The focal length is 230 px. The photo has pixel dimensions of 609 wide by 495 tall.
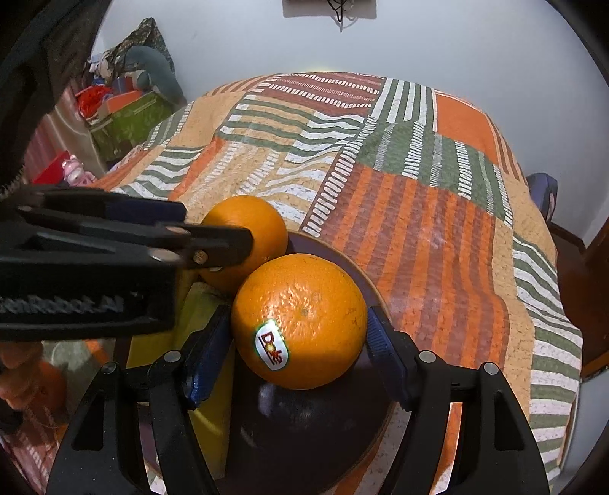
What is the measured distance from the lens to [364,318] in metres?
0.103

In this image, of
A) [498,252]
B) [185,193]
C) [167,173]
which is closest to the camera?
[498,252]

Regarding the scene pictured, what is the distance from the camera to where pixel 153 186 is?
29.1cm

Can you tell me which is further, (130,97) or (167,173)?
(130,97)

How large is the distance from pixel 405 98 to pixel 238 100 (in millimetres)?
283

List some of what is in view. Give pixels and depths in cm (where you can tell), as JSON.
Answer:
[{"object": "dark round plate", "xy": [345, 264]}, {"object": "orange", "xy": [270, 231], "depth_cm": 13.4}]

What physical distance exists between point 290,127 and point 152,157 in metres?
0.245

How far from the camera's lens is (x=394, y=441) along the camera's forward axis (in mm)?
90

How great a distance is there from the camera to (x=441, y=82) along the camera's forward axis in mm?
687

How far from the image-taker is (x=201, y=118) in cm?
34.0

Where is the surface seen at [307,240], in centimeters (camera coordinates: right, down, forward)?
(0.7, -0.8, 16.3)

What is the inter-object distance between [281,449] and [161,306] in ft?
0.345

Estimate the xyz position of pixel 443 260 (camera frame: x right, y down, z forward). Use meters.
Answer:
(0.121, 0.006, 0.167)

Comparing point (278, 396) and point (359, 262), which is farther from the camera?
point (359, 262)

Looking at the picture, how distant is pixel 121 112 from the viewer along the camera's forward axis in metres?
0.852

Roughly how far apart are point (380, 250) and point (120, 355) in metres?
0.224

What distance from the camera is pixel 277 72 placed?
3.014 feet

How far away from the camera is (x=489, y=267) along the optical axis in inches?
6.62
